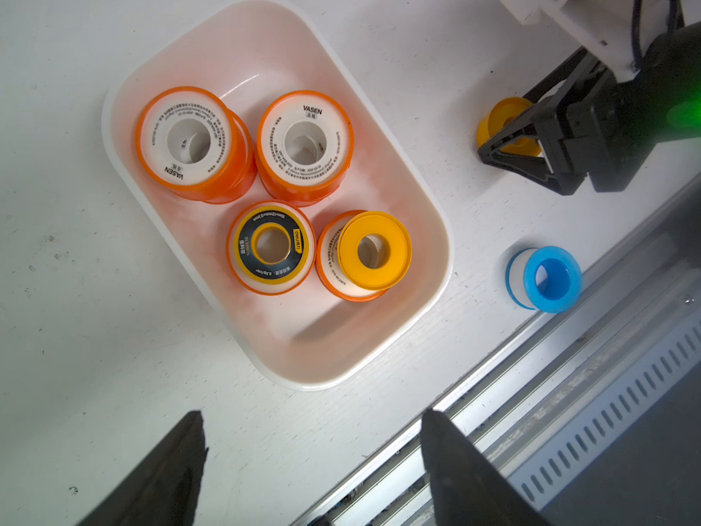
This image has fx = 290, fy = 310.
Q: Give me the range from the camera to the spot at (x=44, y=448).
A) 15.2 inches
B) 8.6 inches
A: B
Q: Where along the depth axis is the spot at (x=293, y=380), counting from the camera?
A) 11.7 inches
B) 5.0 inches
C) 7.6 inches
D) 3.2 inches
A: C
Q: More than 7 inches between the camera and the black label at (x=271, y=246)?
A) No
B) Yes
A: B
